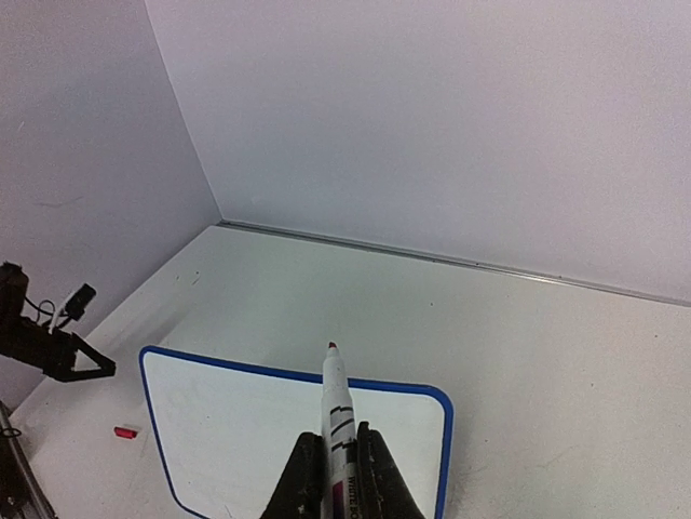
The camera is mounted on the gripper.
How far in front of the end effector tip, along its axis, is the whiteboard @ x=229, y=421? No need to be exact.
About 14 centimeters.
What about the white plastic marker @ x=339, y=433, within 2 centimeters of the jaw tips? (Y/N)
Y.
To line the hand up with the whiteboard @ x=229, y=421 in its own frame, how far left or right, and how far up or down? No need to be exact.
Left by 10 centimeters, down by 17 centimeters.
